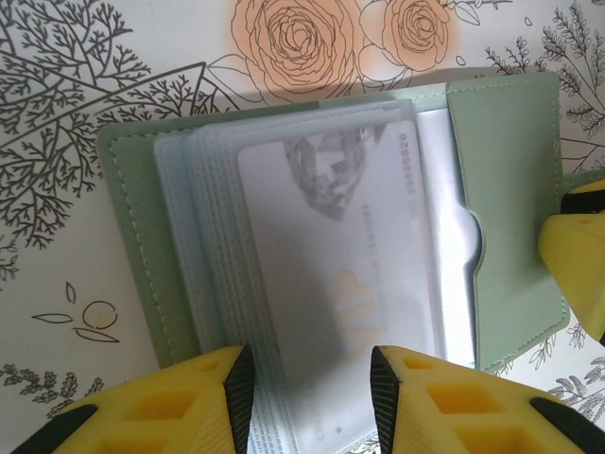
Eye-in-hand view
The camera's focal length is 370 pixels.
| pixel [454, 79] depth from viewpoint | 13 cm |
| depth reading for the card holder located at [506, 190] | 13 cm |
| pixel [570, 112] range from camera | 15 cm |
| pixel [482, 82] depth value | 13 cm |
| measured distance pixel [81, 412] to the card holder located at [506, 190] | 14 cm |
